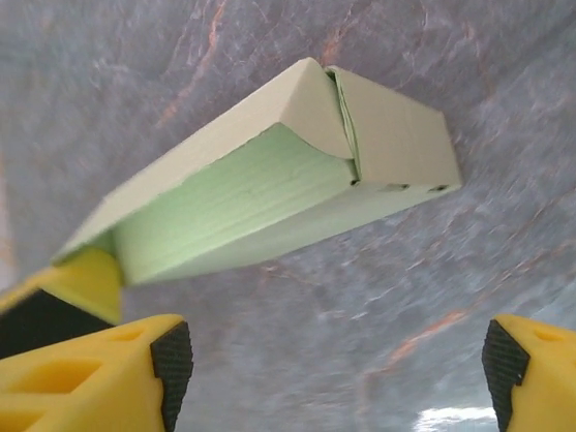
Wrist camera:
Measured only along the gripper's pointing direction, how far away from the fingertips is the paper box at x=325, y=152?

Around 37 mm forward.

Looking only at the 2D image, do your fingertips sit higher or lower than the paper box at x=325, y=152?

The fingertips are lower in the 2D image.

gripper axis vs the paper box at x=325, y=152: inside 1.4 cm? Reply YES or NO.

NO

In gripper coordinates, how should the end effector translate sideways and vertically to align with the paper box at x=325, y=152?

You'd move 3 mm left and 30 mm up.

